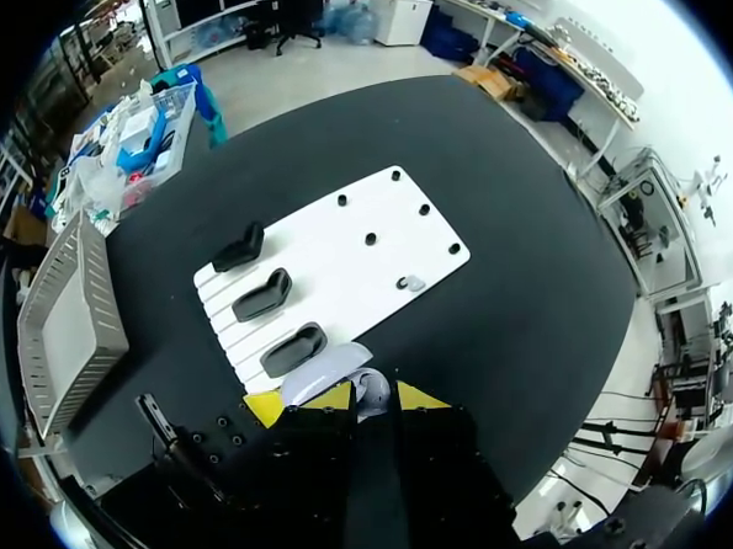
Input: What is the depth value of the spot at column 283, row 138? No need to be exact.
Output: 14 inches
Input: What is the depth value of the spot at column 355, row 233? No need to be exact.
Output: 12 inches
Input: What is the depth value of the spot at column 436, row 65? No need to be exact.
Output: 71 inches
